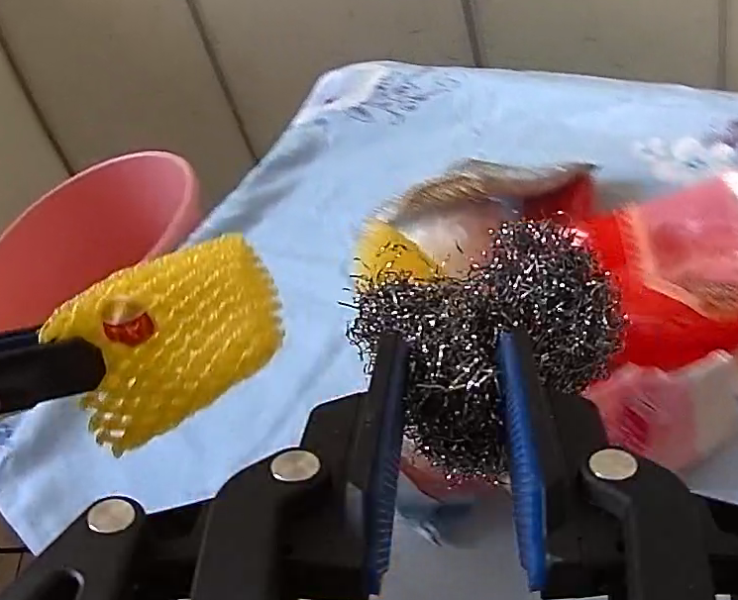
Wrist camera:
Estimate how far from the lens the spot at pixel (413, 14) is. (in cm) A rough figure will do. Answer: 80
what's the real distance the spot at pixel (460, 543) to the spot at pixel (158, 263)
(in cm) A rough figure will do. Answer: 15
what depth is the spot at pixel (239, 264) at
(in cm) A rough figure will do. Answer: 18
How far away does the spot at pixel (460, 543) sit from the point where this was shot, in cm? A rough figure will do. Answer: 23
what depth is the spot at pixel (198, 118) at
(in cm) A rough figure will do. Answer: 95
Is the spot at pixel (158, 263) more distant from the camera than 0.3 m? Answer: No.
